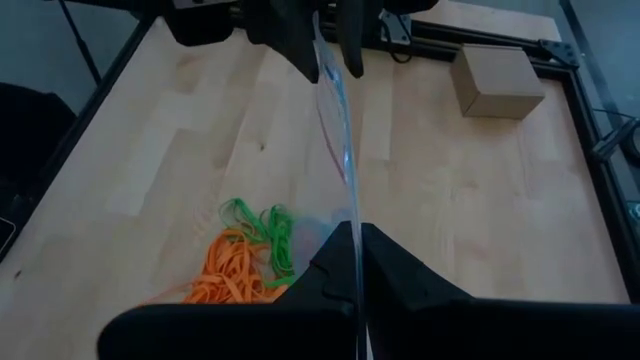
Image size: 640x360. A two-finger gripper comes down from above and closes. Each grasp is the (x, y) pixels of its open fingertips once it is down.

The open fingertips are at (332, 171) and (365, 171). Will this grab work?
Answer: Yes

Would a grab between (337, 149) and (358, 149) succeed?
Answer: Yes

